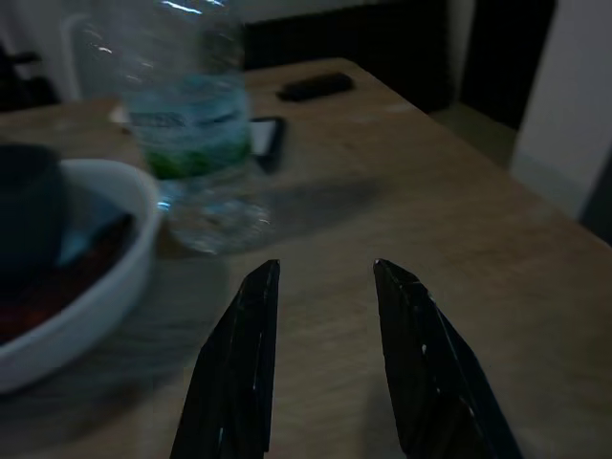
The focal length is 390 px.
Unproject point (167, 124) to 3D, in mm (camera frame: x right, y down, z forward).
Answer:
(-67, -49, 182)

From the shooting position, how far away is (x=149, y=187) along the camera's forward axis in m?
0.199

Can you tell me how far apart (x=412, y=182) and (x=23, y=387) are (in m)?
0.246

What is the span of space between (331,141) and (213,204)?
0.153 m

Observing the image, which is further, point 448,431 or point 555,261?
point 555,261

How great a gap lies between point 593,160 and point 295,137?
1.401 feet

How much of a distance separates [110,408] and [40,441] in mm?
25

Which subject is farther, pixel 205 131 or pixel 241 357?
pixel 205 131

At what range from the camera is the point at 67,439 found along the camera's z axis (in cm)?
14.7

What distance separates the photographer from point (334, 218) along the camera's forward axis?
248mm

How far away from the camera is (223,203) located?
0.224 meters

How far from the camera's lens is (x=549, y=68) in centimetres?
54.4

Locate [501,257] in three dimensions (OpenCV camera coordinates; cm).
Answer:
(10.3, 1.5, 20.9)

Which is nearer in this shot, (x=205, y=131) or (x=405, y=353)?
(x=405, y=353)

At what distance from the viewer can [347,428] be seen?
14.1 cm

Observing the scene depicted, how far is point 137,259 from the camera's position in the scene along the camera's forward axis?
0.168 metres

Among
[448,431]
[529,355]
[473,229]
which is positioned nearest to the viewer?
[448,431]

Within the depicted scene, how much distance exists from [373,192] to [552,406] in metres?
0.163

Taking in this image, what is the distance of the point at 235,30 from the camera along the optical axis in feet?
0.590

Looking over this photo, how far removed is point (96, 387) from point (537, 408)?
0.175m

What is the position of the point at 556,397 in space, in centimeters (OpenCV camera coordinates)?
(9.2, 6.3, 14.5)

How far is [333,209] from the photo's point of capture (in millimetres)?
256

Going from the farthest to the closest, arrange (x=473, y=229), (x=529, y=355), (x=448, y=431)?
(x=473, y=229)
(x=529, y=355)
(x=448, y=431)
